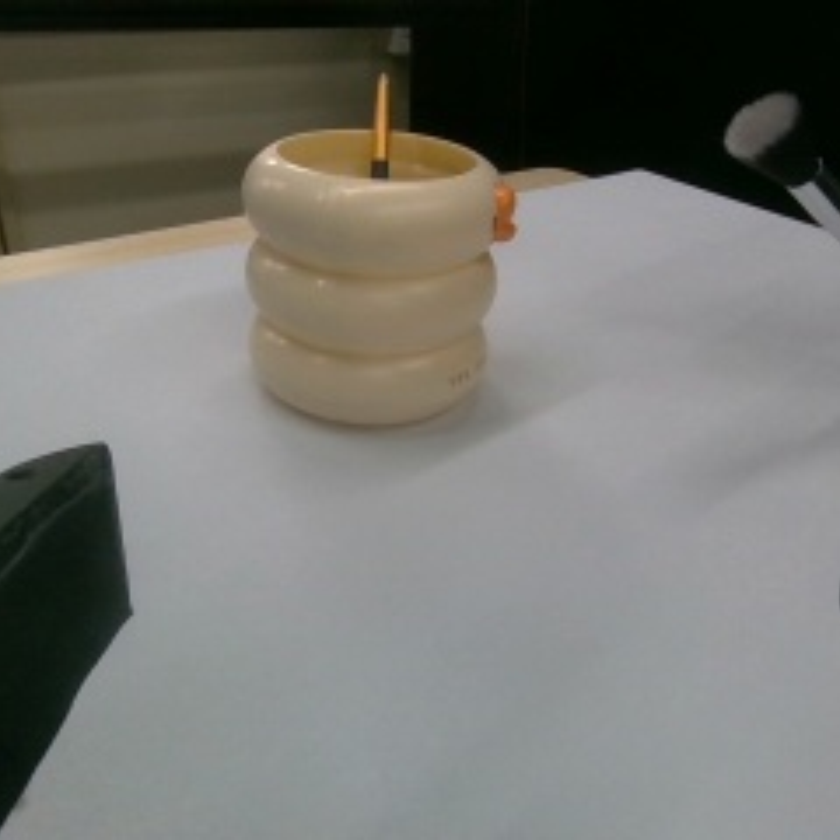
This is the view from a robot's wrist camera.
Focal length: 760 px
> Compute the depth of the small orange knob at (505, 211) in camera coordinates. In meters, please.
The camera is 0.28 meters from the small orange knob at (505, 211).
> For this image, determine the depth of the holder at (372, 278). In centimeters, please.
Estimated at 27 centimeters.
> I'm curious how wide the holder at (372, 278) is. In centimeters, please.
Approximately 10 centimeters.
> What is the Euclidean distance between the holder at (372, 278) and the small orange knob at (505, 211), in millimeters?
57 millimeters or so.
